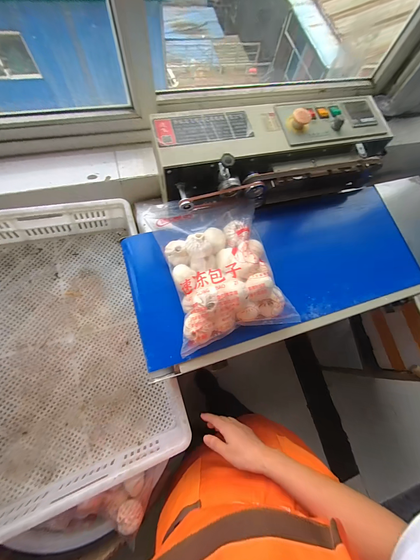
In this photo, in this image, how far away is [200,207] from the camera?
50.3 cm

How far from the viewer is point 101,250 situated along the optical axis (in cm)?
65.8

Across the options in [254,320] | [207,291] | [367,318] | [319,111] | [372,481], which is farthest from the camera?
[372,481]

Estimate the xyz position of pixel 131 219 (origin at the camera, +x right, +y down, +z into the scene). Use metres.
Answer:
(-0.193, -0.152, 0.585)

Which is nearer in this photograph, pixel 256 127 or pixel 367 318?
pixel 256 127

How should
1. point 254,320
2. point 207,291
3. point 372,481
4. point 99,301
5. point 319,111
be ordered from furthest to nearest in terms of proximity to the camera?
point 372,481 > point 99,301 > point 319,111 > point 254,320 > point 207,291

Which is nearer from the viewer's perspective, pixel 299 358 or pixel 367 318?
pixel 367 318

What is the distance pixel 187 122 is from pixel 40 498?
74.7 cm

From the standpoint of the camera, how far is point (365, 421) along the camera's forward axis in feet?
4.022

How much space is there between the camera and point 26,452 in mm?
480

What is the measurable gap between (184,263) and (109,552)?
0.619 meters

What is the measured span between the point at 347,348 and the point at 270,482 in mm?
1092

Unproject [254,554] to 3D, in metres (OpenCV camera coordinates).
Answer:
(0.037, 0.229, 0.199)

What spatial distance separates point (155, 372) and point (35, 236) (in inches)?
18.69

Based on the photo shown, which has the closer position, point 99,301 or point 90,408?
point 90,408

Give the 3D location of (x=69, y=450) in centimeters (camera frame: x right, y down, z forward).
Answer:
(-28.6, 34.9, 49.6)

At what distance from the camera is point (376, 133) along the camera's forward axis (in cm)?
49.5

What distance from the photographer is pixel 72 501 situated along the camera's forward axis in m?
0.385

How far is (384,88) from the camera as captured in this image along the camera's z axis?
2.340 ft

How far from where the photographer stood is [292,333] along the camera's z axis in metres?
0.496

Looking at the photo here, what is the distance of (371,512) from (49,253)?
2.602 ft

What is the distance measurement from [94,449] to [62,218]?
0.528 m

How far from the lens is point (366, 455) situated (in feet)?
3.886
